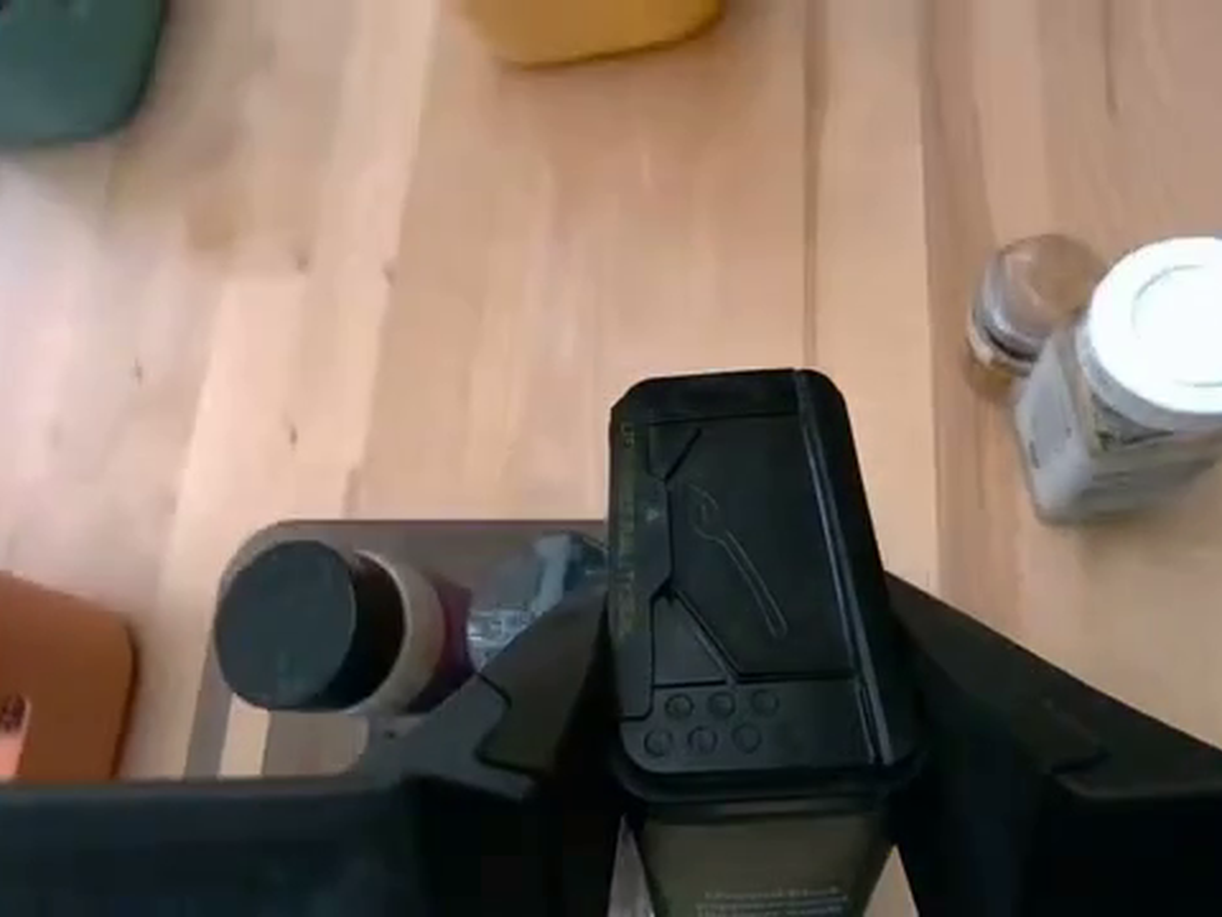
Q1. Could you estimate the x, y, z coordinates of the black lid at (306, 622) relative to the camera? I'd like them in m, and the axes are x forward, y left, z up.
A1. (0.213, 0.089, -0.040)

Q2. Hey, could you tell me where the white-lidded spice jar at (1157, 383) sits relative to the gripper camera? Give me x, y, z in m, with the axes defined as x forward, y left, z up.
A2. (0.187, -0.116, 0.019)

